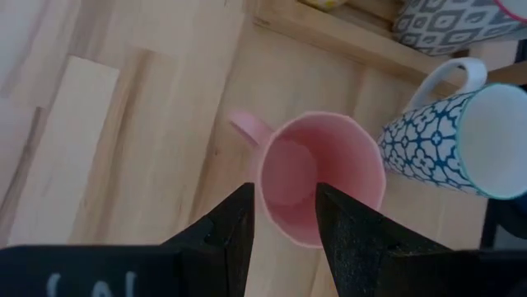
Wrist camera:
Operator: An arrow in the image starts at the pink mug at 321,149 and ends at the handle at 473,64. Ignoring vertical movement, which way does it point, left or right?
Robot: Right
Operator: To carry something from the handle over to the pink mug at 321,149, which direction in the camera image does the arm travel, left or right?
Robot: Left
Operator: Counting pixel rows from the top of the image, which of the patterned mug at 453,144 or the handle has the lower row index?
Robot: The handle
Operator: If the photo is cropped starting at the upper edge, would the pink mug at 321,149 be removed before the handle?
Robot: No
